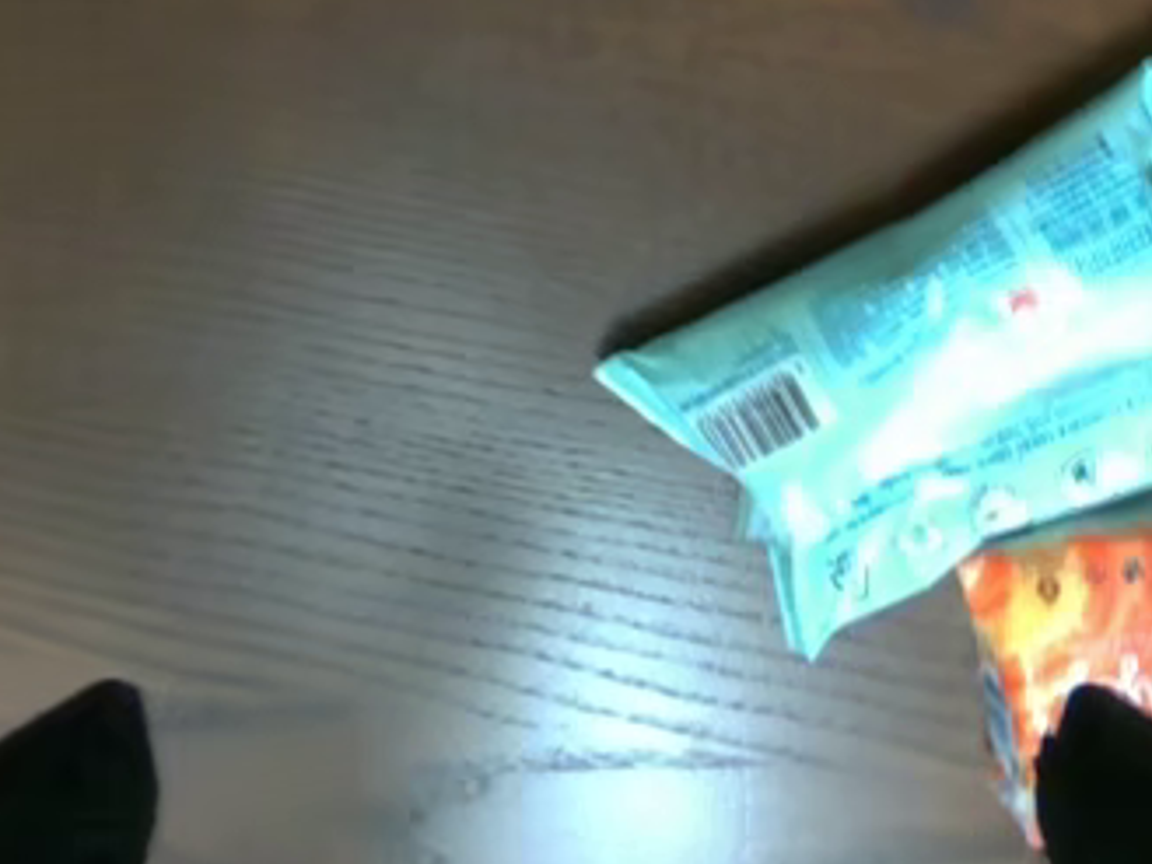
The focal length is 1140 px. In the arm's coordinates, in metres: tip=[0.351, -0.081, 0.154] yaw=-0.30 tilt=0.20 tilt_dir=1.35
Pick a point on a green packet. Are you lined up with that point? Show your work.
Green packet: pixel (1003, 365)
Where the gripper would land: (595, 313)
Error right in the image ~ 0.082 m
Error up in the image ~ -0.004 m
Image right, in the arm's axes = (cos(yaw), sin(yaw)) = (cos(-0.30), sin(-0.30)) = (0.955, -0.296)
Image up, in the arm's axes = (-sin(yaw), cos(yaw)) = (0.296, 0.955)
Move = error right * image right + error up * image up = 0.082 * (0.955, -0.296) + (-0.004) * (0.296, 0.955) = (0.077, -0.028) m
New position = tip + move = (0.351, -0.081) + (0.077, -0.028) = (0.428, -0.109) m
Distance to move = sqrt(0.077**2 + (-0.028)**2) = 0.082 m
Lined up (within 0.02 m)? 0.082 >= 0.02, so no
